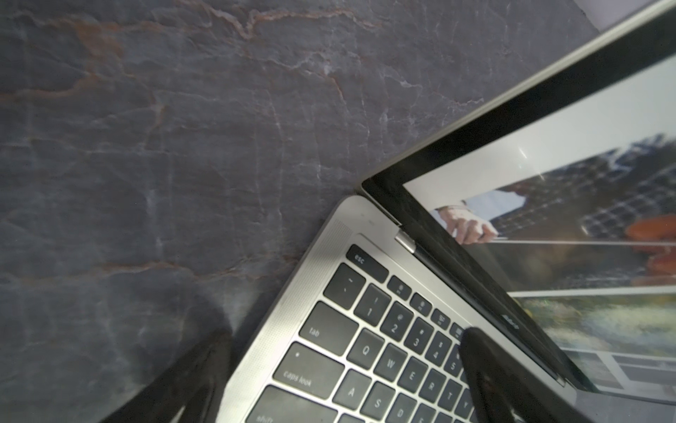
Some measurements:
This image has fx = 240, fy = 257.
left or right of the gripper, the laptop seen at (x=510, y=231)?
right
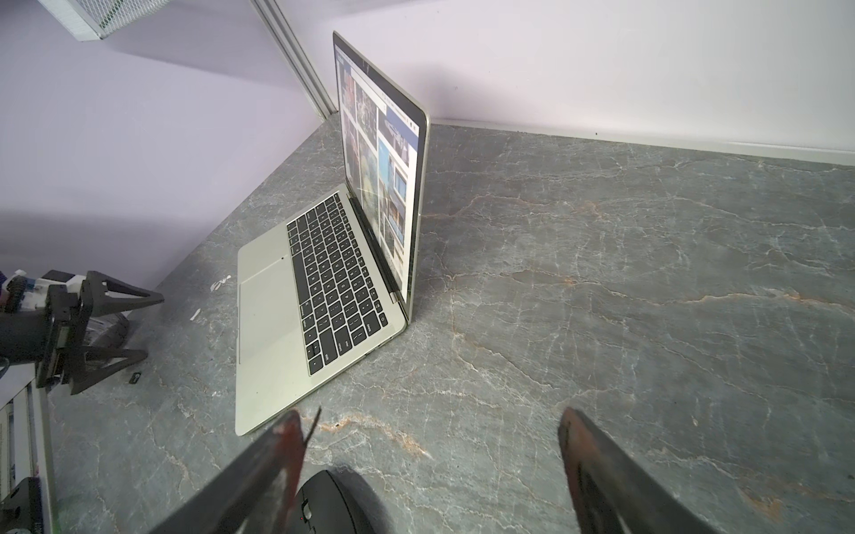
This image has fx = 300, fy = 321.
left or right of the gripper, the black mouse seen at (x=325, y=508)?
left
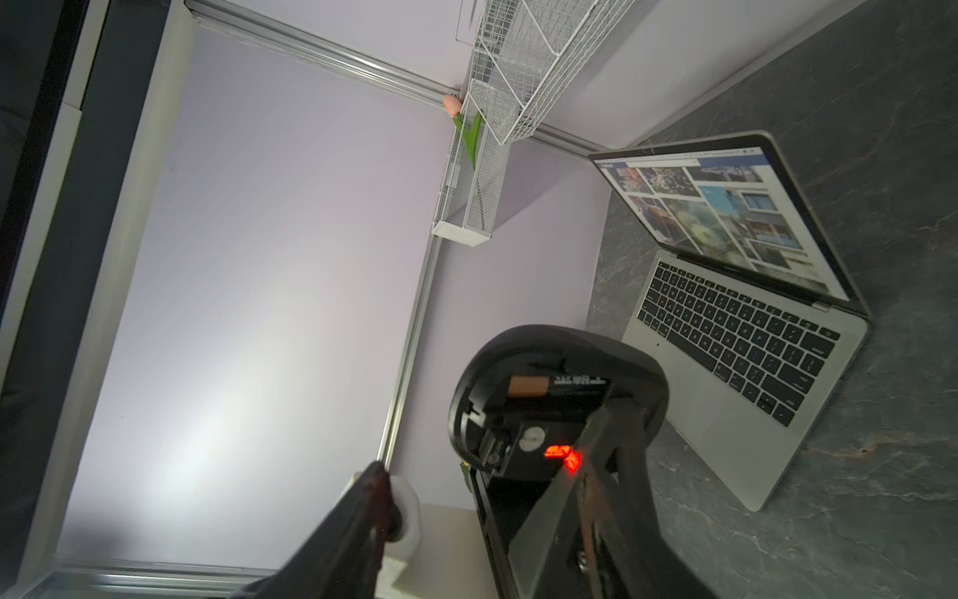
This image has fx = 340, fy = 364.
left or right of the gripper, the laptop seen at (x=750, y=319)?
right
